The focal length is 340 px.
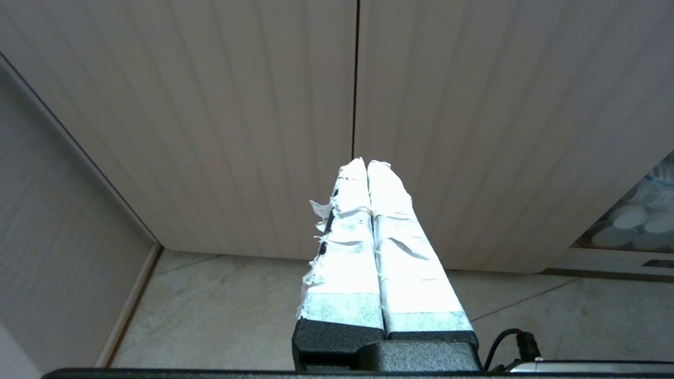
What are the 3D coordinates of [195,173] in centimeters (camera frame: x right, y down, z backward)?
(-23.1, -3.2, -55.7)

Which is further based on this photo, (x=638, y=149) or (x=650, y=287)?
(x=650, y=287)

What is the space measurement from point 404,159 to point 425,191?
82 millimetres

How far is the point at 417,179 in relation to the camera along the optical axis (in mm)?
528

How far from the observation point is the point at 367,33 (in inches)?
13.84

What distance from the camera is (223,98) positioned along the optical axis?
431 mm

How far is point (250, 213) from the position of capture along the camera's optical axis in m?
0.64

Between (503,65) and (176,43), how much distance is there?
14.08 inches

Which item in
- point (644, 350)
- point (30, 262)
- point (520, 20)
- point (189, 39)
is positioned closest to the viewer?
point (520, 20)

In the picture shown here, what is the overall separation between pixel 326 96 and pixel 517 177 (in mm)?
309

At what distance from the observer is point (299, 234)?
2.261 ft

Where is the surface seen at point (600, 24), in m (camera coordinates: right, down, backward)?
(0.252, -0.162, -0.326)

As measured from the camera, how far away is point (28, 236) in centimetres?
50.9

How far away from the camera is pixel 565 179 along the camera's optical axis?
49.8 cm

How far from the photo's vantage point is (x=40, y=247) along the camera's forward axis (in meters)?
0.53

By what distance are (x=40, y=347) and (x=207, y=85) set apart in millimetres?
503

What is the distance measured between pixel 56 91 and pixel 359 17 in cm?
40.8

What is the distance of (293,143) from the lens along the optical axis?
0.49 meters

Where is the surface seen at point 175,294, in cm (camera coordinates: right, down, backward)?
(-36.9, 22.9, -77.6)

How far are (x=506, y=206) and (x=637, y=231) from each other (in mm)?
358

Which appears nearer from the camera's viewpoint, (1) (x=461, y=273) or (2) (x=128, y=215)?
(2) (x=128, y=215)

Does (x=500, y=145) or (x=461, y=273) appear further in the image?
(x=461, y=273)

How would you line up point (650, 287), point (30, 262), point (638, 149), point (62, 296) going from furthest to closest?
point (650, 287) → point (62, 296) → point (30, 262) → point (638, 149)
